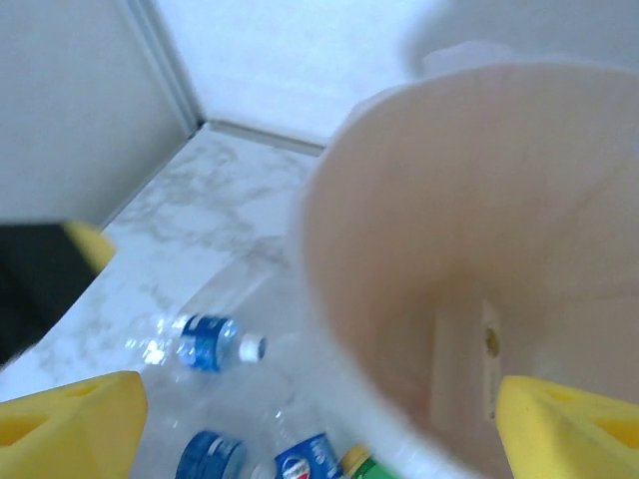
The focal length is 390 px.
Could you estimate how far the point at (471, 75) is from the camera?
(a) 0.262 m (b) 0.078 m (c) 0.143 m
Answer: a
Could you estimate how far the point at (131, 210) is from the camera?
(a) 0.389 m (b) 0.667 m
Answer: b
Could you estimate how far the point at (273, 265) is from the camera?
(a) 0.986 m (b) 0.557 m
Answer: b
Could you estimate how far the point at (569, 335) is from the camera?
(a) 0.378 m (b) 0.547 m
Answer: a
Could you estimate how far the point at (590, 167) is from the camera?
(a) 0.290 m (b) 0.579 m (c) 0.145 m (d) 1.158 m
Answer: a
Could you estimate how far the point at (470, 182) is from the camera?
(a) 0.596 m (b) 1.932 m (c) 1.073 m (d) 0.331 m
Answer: d
